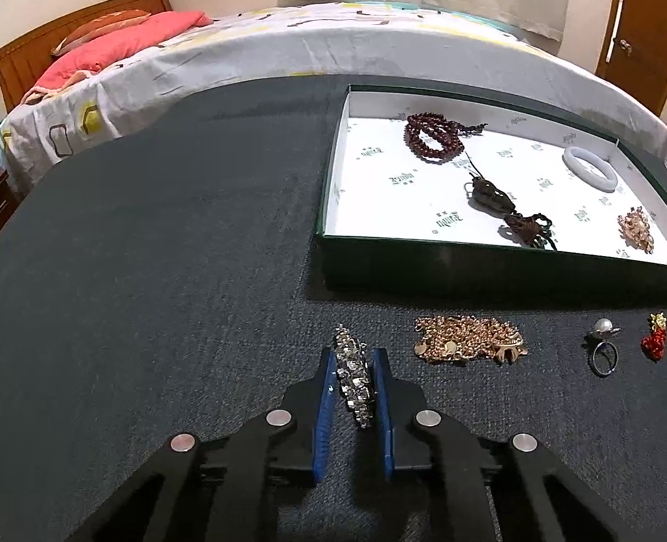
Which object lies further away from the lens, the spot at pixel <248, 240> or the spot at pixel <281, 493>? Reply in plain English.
That would be the spot at pixel <248, 240>.
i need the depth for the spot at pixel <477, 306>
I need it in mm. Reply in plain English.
About 140 millimeters from the camera.
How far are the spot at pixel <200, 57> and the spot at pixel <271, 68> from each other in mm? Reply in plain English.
I'd say 153 millimeters.
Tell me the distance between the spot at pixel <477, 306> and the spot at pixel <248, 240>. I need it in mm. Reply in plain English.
It comes to 128 millimeters.
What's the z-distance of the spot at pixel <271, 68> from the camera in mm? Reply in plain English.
Its depth is about 450 millimeters.
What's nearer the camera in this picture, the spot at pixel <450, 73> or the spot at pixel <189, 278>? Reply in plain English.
Pretty sure it's the spot at pixel <189, 278>.
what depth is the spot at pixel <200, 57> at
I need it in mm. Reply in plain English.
The spot at pixel <200, 57> sits about 447 millimeters away.
